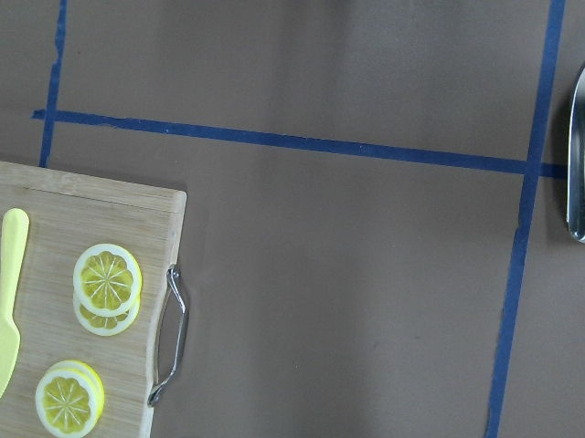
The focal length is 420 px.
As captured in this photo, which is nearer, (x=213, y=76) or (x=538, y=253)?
(x=538, y=253)

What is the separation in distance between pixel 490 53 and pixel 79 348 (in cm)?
40.4

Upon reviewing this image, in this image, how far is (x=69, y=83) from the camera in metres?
0.374

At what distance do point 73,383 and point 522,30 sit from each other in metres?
0.449

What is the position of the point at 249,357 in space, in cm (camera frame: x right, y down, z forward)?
(-3.6, 11.5, 34.9)

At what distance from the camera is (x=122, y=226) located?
0.348 m

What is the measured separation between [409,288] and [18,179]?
0.341 metres

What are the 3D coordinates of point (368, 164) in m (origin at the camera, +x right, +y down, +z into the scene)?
(0.059, -0.042, 0.333)

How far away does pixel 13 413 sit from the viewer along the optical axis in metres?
0.365

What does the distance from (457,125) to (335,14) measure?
130mm

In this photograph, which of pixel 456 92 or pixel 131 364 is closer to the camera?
pixel 456 92

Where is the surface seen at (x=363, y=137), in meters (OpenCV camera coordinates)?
(0.055, -0.063, 0.333)

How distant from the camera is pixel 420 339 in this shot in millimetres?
328

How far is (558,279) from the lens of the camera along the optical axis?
311mm

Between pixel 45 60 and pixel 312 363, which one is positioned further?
pixel 45 60

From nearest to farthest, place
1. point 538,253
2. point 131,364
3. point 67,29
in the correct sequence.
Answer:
point 538,253 → point 131,364 → point 67,29

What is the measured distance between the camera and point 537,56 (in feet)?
1.025

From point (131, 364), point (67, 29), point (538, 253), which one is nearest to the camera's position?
point (538, 253)

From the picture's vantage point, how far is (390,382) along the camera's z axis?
1.087 feet

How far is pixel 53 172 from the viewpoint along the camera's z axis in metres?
0.359

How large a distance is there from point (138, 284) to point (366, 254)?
0.602 feet

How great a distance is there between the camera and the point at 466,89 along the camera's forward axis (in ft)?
1.051

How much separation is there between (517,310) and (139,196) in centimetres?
30.8
